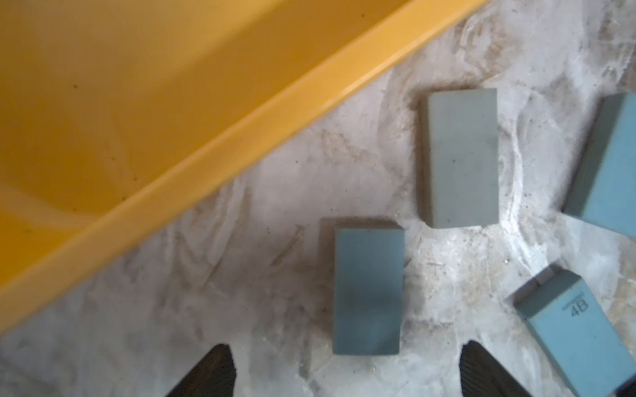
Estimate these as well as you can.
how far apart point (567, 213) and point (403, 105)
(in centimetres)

Roughly 7.3 cm.

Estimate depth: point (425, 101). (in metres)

0.100 m, roughly.

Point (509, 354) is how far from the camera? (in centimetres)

11.7 cm from the camera.

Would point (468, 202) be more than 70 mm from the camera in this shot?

Yes.

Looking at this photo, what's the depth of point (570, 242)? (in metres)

Its depth is about 0.109 m.

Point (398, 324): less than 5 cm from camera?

No.

